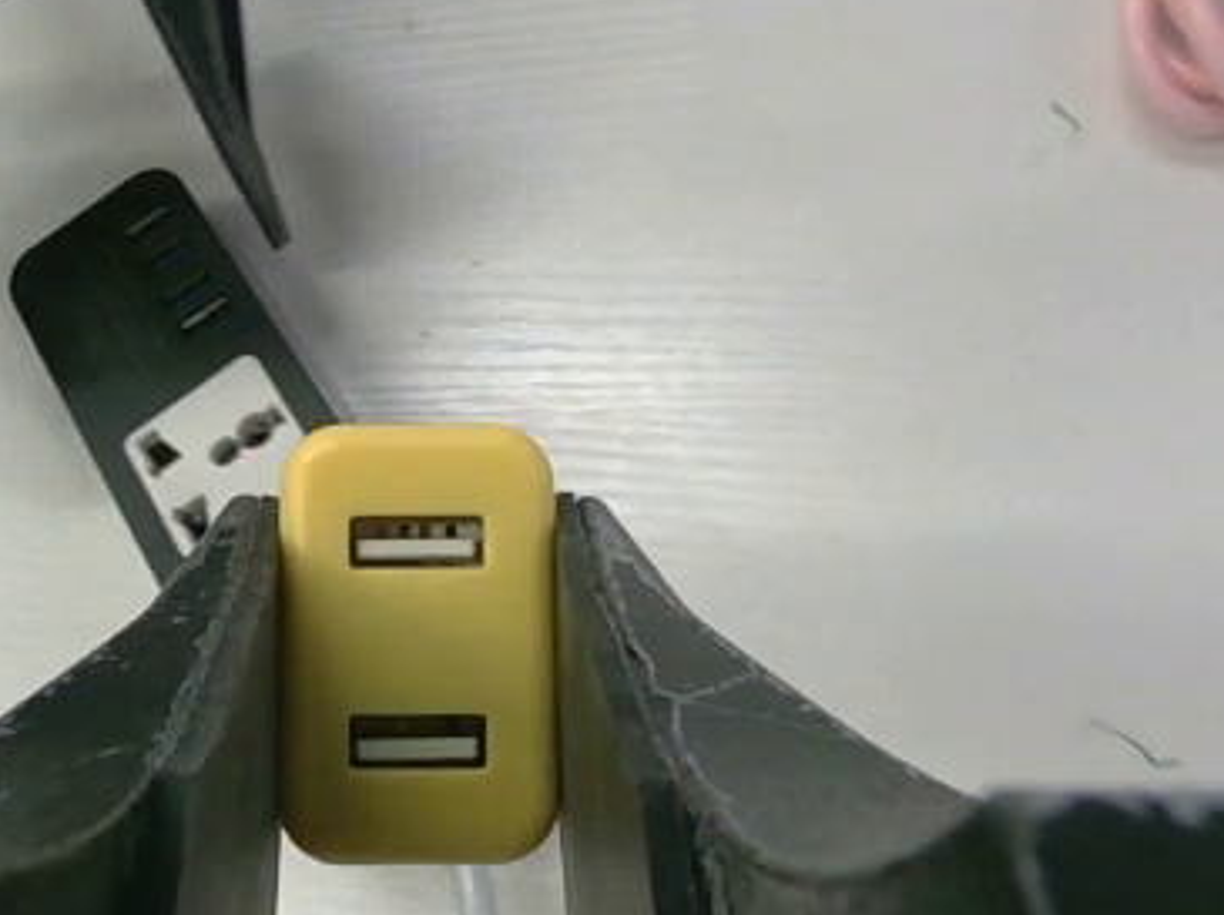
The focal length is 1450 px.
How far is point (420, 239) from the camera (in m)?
0.35
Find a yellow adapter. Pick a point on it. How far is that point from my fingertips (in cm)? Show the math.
Where the fingertips would meet: at (423, 524), depth ~ 15.0 cm
Yellow adapter: at (420, 504), depth ~ 13.5 cm
Forward = object depth - fingertip depth = 13.5 - 15.0 = -1.5 cm
Right of the fingertips ~ 0.0 cm
Down from the fingertips ~ -0.3 cm
Straight-line distance = sqrt(forward**2 + right**2 + down**2) = sqrt((-1.5)**2 + 0.0**2 + (-0.3)**2) = 1.5 cm
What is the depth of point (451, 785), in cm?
13.3
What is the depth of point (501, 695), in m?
0.13
